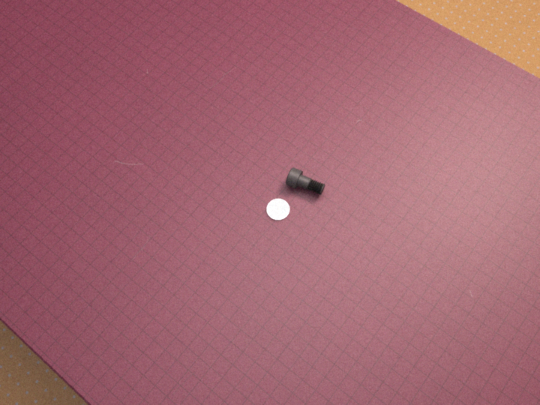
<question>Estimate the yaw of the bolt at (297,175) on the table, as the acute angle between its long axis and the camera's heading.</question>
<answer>62 deg</answer>
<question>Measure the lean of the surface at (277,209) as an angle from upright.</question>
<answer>90 deg</answer>
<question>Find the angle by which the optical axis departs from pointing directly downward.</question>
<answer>24 deg</answer>
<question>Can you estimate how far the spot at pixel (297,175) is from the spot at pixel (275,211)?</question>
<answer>0.04 metres</answer>
